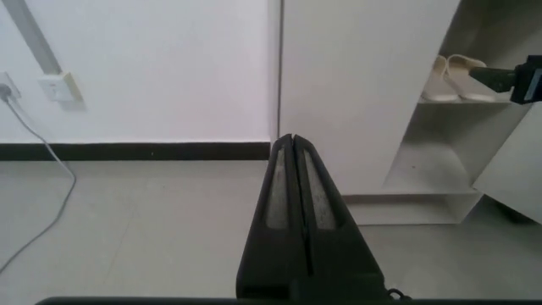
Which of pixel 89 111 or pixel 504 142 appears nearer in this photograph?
pixel 504 142

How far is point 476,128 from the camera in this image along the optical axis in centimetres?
54.6

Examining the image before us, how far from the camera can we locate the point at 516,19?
0.47m

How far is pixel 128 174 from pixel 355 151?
576 mm

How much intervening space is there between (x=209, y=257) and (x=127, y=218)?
0.22 m

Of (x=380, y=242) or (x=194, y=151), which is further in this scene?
(x=194, y=151)

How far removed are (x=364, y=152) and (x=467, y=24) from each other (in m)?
0.35

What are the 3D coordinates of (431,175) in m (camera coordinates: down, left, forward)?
(0.038, -0.346, 0.576)

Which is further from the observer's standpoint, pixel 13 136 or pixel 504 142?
pixel 13 136

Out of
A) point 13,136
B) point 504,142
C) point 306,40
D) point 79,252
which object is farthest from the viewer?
point 13,136

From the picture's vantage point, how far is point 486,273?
22.48 inches

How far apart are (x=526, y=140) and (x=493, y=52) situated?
17.9cm

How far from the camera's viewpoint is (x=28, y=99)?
640 millimetres

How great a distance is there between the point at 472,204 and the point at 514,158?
139 millimetres

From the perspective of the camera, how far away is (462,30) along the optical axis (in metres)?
0.55

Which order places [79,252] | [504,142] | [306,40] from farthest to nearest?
[79,252] > [504,142] > [306,40]

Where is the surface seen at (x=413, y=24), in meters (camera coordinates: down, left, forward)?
(-0.167, -0.183, 0.340)

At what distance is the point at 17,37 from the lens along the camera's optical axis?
1.826 ft

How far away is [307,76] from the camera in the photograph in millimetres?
381

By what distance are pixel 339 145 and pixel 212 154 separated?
389 mm

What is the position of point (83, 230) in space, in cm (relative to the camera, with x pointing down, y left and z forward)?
(16.4, 41.2, 61.5)

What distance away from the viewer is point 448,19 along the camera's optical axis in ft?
1.10

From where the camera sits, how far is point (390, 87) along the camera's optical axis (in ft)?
1.30
